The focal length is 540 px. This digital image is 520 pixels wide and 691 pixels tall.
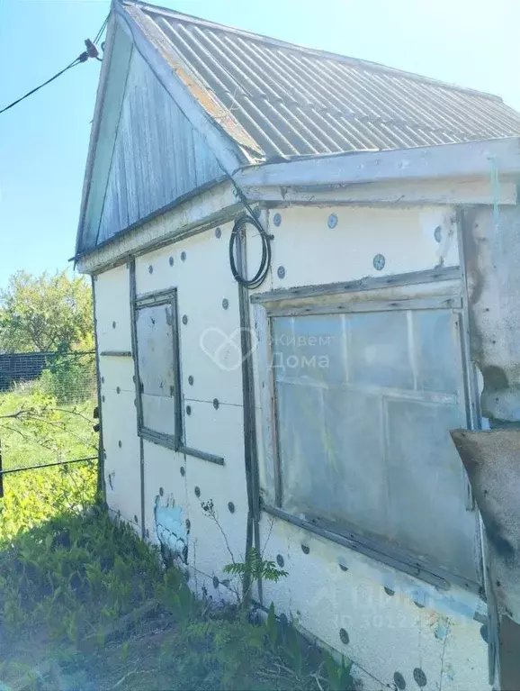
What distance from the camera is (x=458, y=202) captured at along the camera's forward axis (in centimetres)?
203

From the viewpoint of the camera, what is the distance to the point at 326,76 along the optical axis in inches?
203

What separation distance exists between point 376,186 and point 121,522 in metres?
4.91

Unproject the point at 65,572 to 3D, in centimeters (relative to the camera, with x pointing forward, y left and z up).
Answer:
(496, 178, -207)

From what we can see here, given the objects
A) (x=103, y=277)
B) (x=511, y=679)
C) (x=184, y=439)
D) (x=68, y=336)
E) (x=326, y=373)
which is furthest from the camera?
(x=68, y=336)

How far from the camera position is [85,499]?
6.79 metres

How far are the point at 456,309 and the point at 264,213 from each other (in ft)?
5.04

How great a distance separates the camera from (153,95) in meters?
4.82

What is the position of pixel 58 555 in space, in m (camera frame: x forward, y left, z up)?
(5.05, 1.87, -1.95)

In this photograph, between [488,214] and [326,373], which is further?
[326,373]

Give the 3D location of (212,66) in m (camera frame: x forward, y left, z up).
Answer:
(4.46, 0.39, 2.29)

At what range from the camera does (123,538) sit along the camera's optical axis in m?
5.59

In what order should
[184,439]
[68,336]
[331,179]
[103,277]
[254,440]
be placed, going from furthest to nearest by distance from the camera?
[68,336]
[103,277]
[184,439]
[254,440]
[331,179]

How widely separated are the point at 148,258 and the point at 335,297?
8.94ft

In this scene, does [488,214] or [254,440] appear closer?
[488,214]

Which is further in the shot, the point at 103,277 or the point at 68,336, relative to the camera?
the point at 68,336

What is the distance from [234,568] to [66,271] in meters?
26.3

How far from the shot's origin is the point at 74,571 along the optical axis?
4.88 meters

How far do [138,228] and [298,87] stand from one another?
6.12 feet

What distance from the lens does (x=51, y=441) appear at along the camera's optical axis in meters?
8.98

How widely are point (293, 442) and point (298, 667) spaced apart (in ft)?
4.03

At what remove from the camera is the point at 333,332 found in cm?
298

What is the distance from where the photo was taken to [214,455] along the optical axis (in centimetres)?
407
